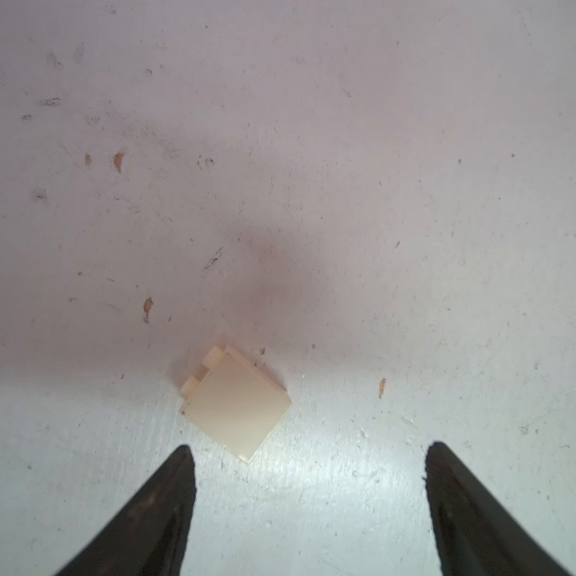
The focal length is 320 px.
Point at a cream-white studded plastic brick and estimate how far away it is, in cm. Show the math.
Position in the image: (234, 404)
Edge pixels: (202, 377), (271, 430)
Span in the image = sqrt((271 - 202)^2 + (430 - 377)^2) = 87 px
Actual span ≈ 4.1 cm
Depth = focal length * actual span / span in the image = 320 * 4.1 / 87 = 15.1 cm
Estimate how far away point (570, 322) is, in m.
0.19
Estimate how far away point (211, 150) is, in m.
0.15
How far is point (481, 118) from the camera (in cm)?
18.2
